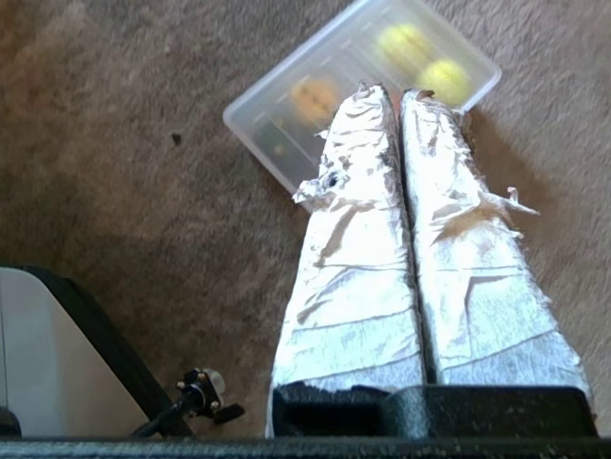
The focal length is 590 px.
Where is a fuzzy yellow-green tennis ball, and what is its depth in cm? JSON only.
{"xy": [445, 79], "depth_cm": 65.8}
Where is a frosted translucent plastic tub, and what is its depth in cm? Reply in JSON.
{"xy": [389, 43], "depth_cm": 67.5}
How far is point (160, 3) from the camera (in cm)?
73.9
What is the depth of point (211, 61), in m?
0.72
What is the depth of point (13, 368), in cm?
37.9
